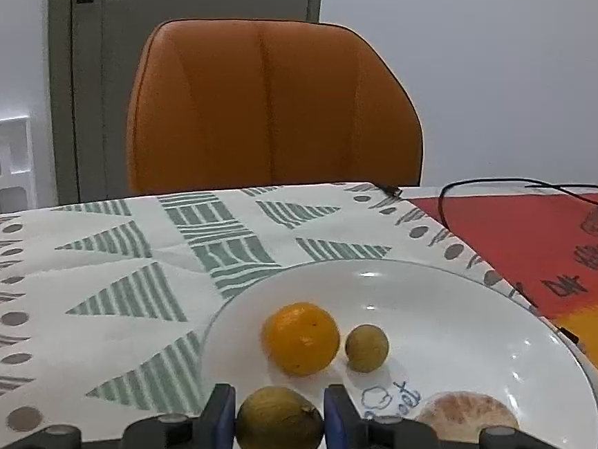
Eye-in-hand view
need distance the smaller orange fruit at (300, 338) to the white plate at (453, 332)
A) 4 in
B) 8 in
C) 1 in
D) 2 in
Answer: A
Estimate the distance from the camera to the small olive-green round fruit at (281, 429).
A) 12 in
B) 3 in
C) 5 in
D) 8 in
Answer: C
